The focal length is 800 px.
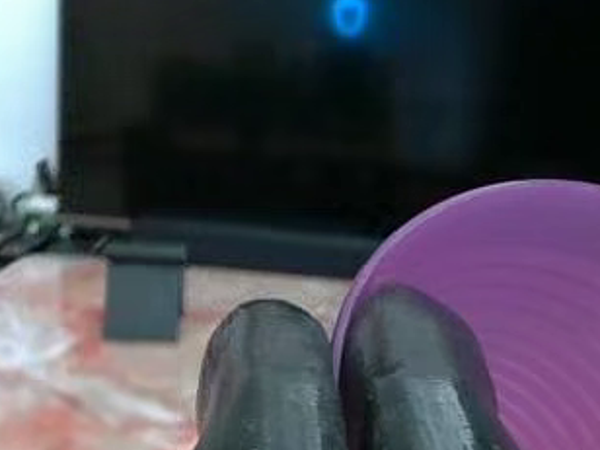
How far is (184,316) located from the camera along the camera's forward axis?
75.1 cm

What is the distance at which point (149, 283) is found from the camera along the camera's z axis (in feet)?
2.229

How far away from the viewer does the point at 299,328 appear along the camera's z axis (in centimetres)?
8.8

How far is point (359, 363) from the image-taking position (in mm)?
84

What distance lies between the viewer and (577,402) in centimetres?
13.0

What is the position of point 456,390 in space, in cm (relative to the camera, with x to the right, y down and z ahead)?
(1.5, 1.6, 7.3)

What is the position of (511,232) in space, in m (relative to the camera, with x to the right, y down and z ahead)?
(0.033, 0.001, 0.124)

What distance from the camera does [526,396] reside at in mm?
134

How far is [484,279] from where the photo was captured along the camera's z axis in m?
0.128

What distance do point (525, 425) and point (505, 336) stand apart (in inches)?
0.65

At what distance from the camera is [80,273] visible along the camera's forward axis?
0.856 meters

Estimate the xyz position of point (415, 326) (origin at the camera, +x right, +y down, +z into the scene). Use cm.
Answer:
(1.3, 1.1, 8.7)

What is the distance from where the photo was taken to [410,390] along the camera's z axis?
2.90 inches
